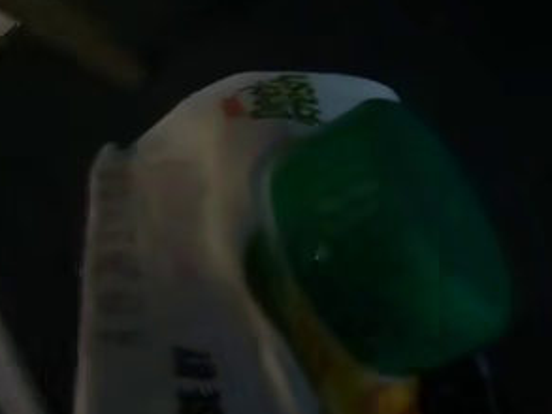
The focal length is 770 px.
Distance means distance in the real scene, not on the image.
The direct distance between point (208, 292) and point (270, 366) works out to 1 cm.
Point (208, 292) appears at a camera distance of 7 cm.
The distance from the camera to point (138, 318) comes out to 7 cm.
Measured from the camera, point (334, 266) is 7 cm away.
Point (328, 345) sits 7 cm from the camera.
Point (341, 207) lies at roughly 7 cm from the camera.
